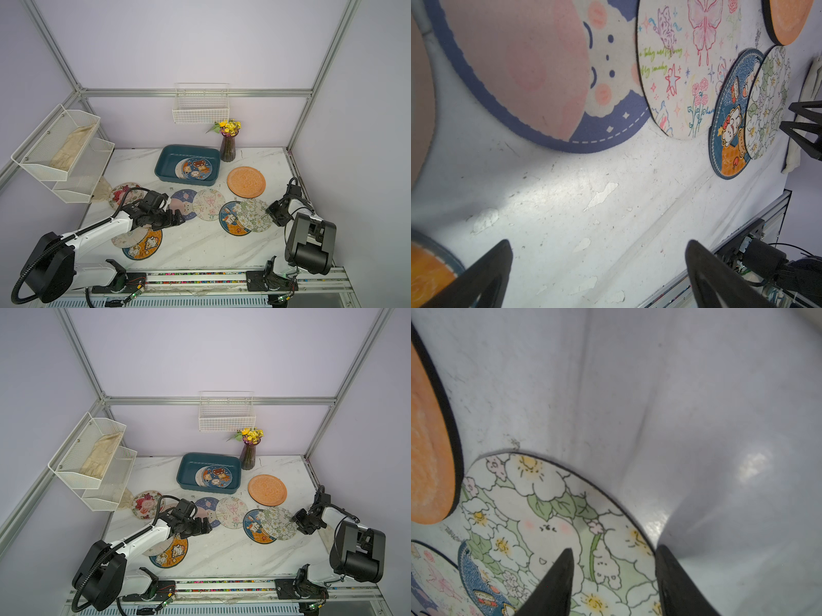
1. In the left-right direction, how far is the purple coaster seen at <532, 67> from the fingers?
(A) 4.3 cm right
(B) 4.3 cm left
B
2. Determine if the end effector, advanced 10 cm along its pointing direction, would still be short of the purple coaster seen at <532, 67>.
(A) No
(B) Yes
A
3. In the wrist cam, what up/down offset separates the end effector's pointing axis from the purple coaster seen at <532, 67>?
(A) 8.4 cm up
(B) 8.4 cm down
A
